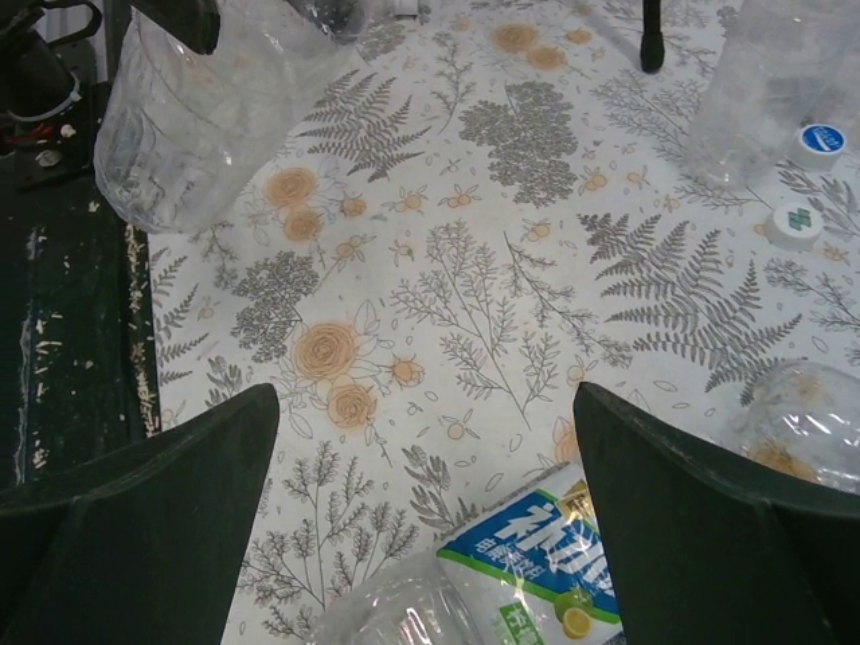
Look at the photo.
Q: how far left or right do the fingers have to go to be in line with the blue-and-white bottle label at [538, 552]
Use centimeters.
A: I'd say 4.3cm to the right.
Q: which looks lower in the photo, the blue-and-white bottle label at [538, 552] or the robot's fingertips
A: The blue-and-white bottle label at [538, 552] is lower in the photo.
